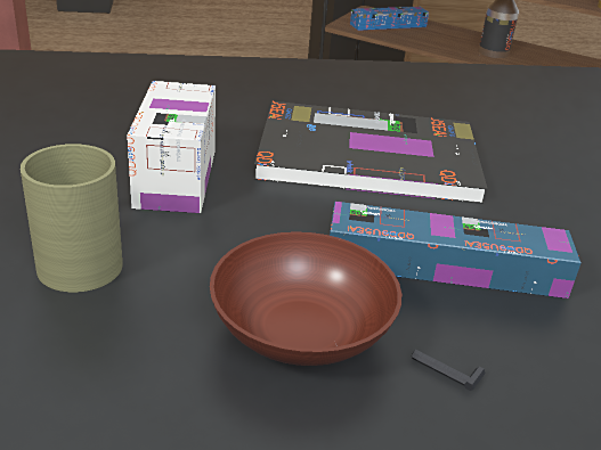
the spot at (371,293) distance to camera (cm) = 54.7
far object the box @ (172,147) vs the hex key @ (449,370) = box
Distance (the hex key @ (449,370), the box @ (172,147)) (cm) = 29.8
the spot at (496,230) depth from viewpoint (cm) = 60.2
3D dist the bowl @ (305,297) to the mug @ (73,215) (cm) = 18.2
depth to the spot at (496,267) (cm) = 58.3
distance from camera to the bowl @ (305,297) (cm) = 56.2
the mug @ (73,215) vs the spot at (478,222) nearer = mug @ (73,215)
